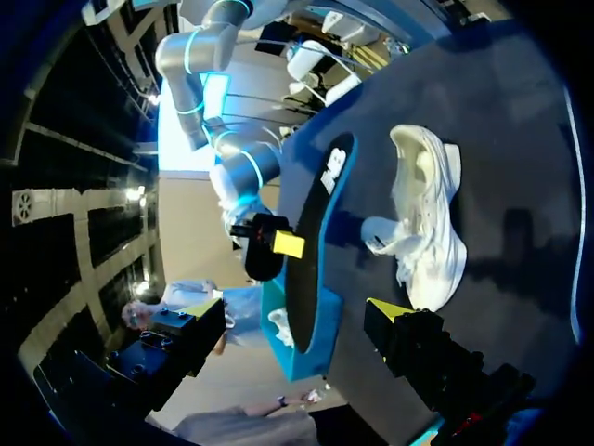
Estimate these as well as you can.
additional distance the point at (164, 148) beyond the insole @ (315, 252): 136.0cm
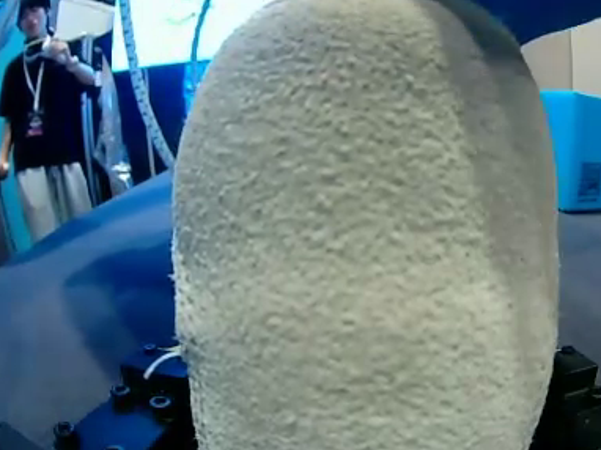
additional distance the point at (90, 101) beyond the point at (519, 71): 207.5cm
